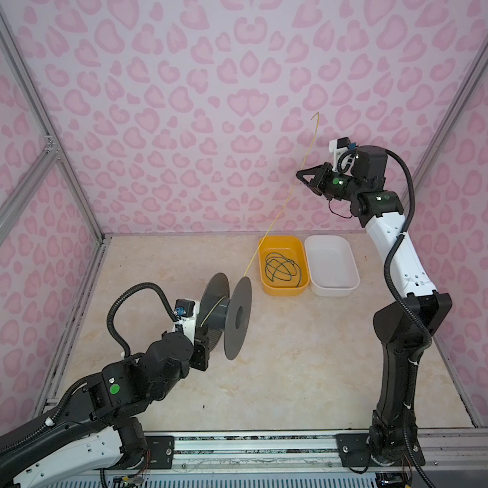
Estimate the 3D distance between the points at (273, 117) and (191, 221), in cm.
49.8
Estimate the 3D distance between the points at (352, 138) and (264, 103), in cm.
30.7
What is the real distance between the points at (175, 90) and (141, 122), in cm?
14.6
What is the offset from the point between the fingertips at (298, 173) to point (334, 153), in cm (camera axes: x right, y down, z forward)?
7.0, -2.9, -7.4
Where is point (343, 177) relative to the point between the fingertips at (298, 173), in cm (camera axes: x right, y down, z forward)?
8.2, 4.0, -10.3
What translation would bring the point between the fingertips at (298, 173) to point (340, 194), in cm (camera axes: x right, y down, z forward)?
7.8, 7.9, -10.1
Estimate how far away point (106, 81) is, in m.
0.839
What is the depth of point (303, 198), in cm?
114.5
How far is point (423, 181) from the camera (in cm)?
105.0
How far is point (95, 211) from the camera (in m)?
1.183
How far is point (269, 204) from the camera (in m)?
1.162
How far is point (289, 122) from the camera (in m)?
0.932
